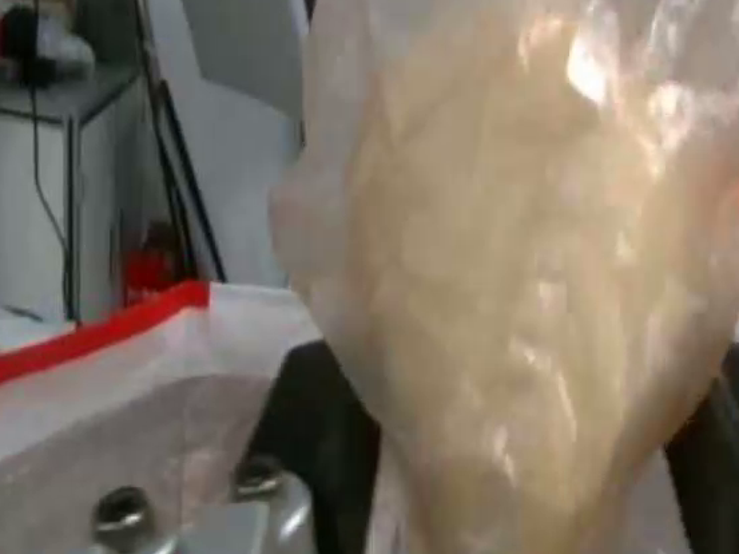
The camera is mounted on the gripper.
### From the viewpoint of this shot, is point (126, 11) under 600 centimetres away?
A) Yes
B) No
A) Yes

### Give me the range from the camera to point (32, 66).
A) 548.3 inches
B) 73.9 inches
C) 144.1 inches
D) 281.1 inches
B) 73.9 inches

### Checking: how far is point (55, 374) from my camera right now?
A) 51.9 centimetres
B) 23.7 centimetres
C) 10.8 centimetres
B) 23.7 centimetres

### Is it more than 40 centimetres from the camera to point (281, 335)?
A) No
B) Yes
A) No

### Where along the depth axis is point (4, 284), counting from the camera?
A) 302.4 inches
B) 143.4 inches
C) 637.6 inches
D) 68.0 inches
D) 68.0 inches

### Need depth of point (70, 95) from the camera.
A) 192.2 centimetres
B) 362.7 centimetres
A) 192.2 centimetres

